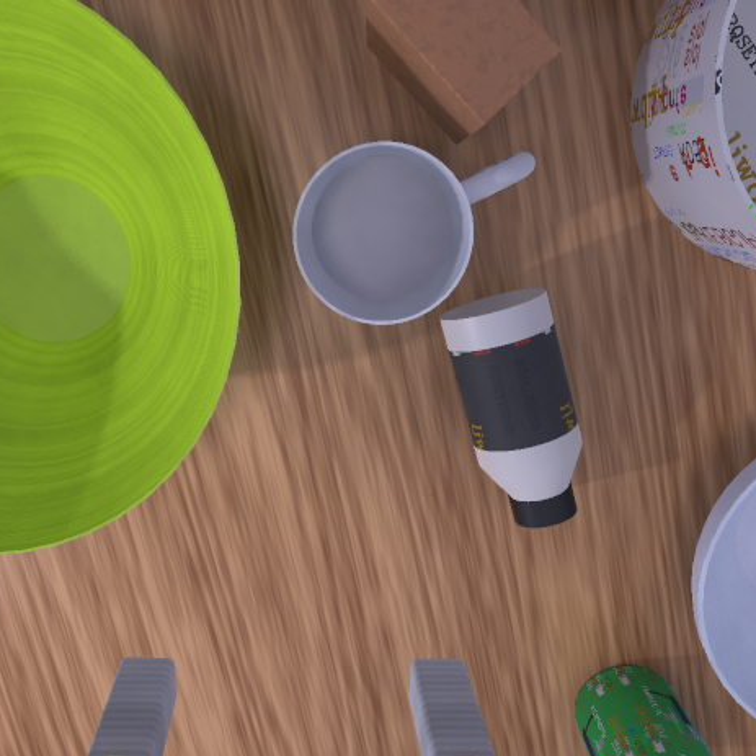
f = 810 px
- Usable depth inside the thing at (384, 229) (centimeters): 6.4
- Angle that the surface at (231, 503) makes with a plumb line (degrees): 90
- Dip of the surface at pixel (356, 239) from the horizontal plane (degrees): 0
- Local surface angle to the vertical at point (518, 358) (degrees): 83
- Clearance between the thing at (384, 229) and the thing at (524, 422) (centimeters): 1.3
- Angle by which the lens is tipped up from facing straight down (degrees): 12
